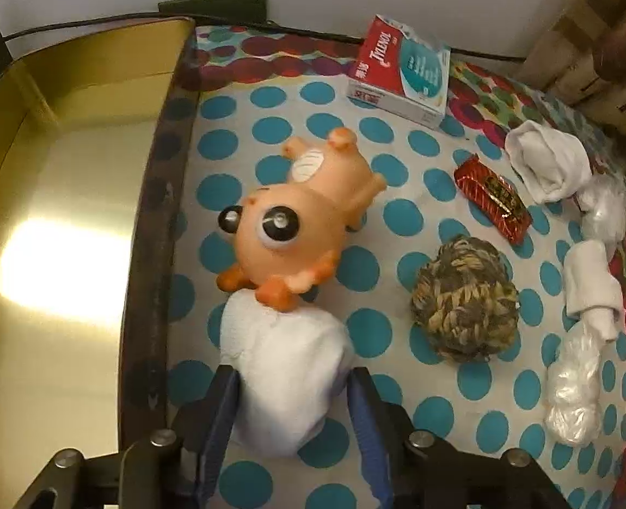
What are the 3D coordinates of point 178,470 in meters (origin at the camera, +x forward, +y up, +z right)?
(0.060, -0.049, -0.030)

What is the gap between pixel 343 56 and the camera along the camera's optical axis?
23.9 cm

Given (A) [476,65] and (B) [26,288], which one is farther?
(A) [476,65]

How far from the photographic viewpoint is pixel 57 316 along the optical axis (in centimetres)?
13.2

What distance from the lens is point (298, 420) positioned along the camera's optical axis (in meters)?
0.101

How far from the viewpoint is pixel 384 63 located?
0.685ft

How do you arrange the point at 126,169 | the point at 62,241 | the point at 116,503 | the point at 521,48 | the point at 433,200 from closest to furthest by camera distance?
the point at 116,503 < the point at 62,241 < the point at 126,169 < the point at 433,200 < the point at 521,48

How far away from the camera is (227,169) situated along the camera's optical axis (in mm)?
181

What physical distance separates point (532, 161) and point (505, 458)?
0.693ft

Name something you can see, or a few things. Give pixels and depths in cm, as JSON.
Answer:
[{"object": "white rolled sock", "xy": [287, 372], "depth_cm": 10.3}, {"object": "Tylenol box", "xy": [401, 67], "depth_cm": 21.0}, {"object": "orange rubber toy", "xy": [298, 214], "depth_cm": 11.9}, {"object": "gold tin tray", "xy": [25, 263], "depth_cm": 13.8}, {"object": "red candy wrapper", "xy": [493, 198], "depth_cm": 18.1}, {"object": "woven ball", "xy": [464, 301], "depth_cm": 12.1}]

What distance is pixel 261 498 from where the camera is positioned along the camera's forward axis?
11.8cm

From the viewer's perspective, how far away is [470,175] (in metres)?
0.185

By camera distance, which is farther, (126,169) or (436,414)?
(126,169)

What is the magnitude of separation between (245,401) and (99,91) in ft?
0.775

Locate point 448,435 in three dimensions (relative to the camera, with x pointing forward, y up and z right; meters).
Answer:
(0.140, -0.089, 0.070)

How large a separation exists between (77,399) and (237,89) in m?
0.213

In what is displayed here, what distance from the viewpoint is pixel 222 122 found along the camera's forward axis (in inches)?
7.63

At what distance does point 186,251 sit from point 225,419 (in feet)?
0.313
